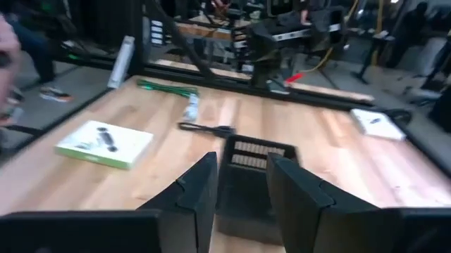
Prompt: How far in the gripper's pointing direction does the white Acer box @ (110,145) lie beyond the fingertips? I need it in centimeters. No need to be exact.
Response: 23 cm

Prompt: How much left-right adjustment before the fingers are lined up with the white Acer box @ (110,145)? I need it in centimeters. No need to be exact.
Response: Left 19 cm

